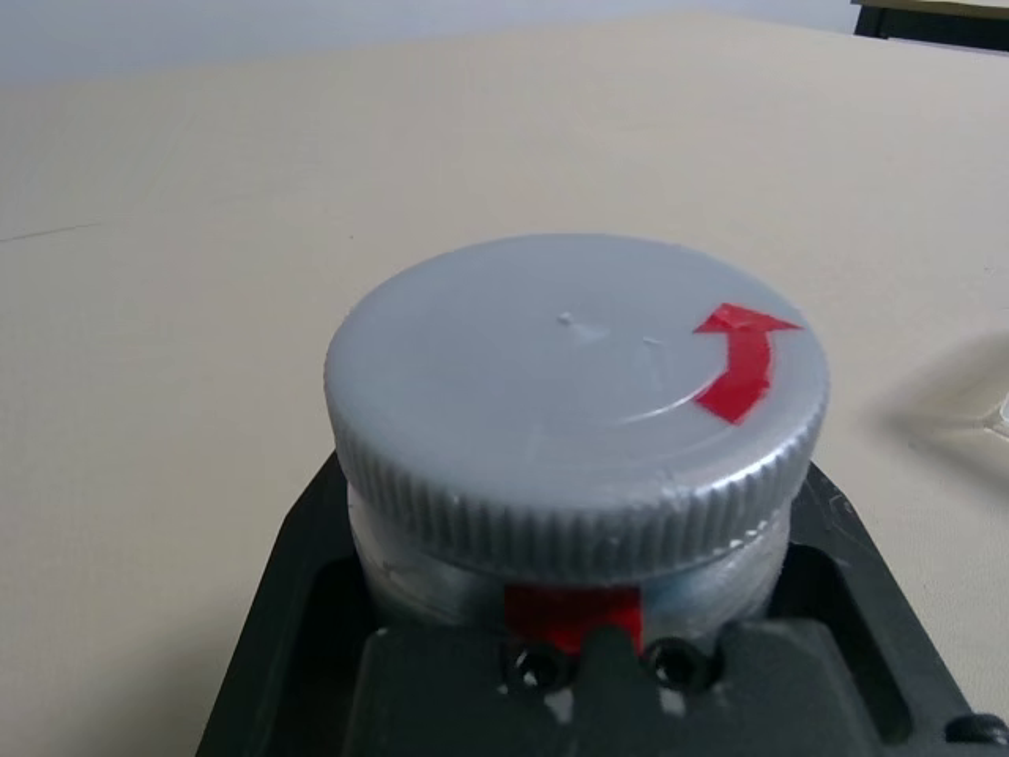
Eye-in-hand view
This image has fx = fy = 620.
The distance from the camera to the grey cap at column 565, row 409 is 0.066m.
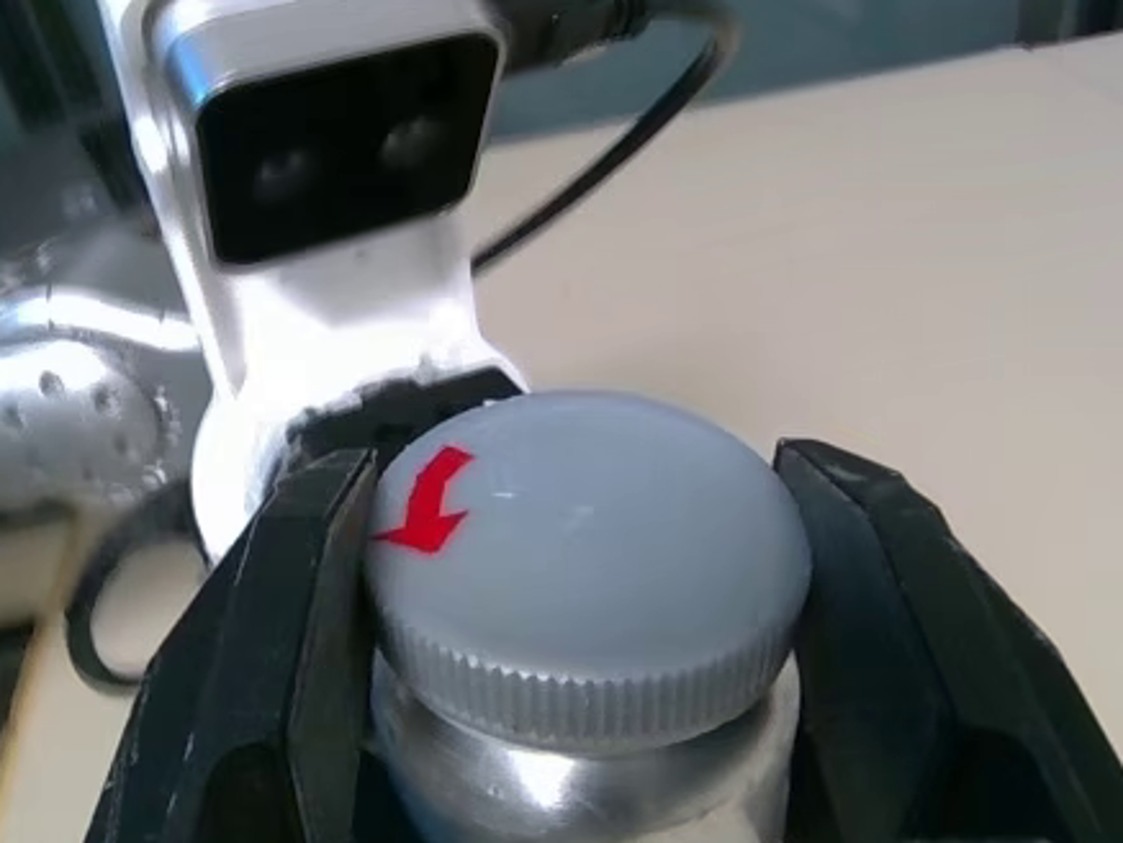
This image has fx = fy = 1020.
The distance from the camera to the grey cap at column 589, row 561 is 0.107m.
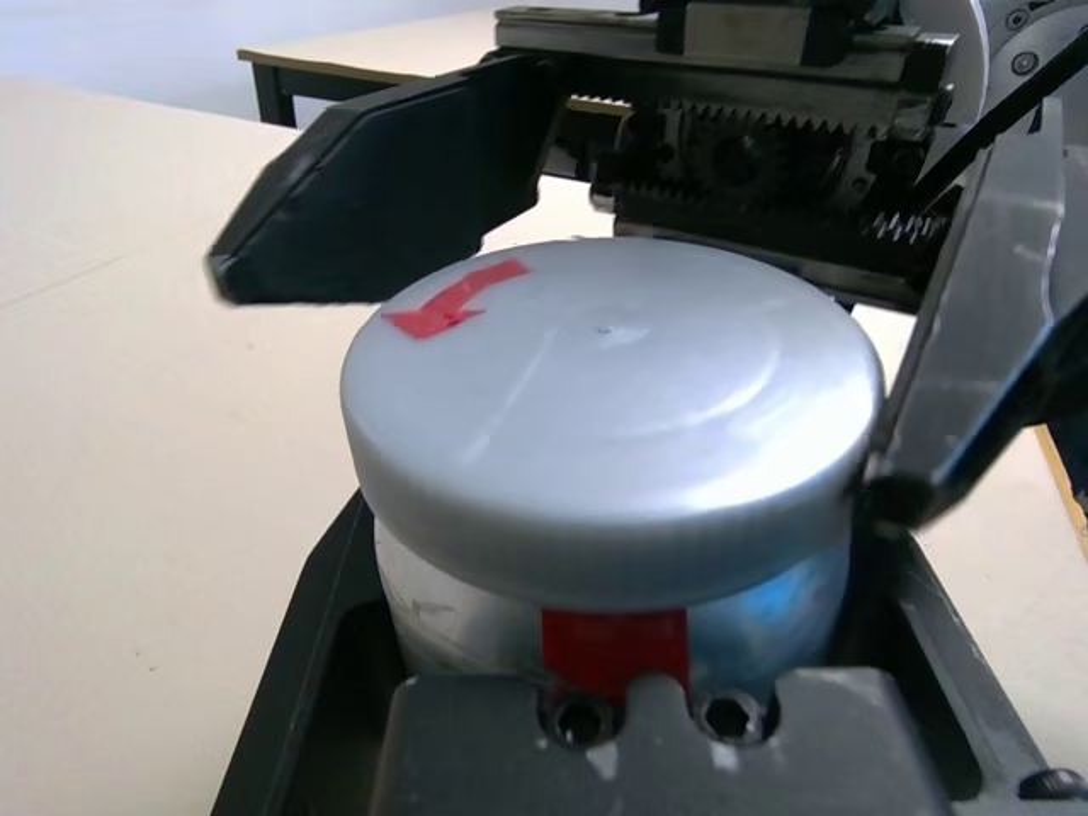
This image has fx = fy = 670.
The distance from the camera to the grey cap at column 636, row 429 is 0.065m.
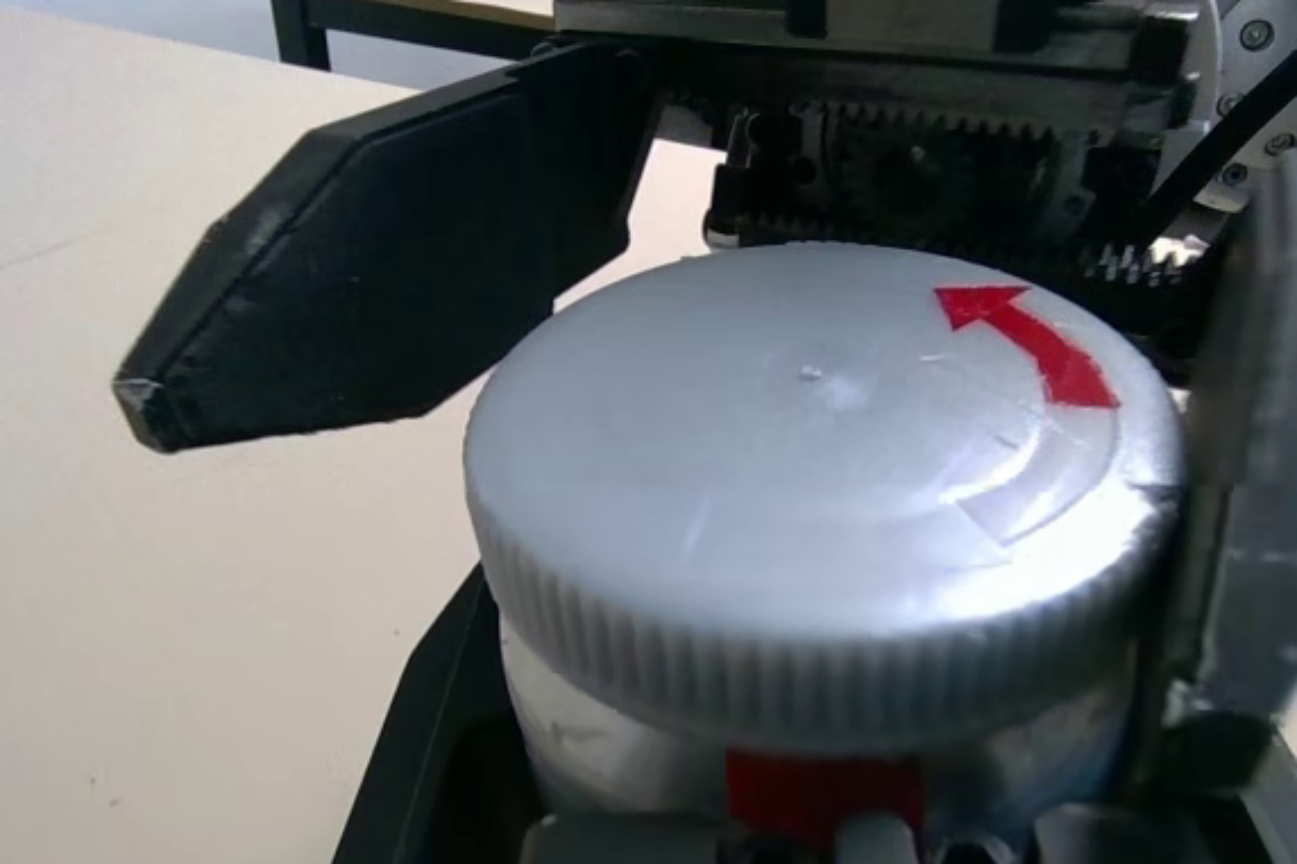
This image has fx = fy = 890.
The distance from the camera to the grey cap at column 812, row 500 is 0.066m.
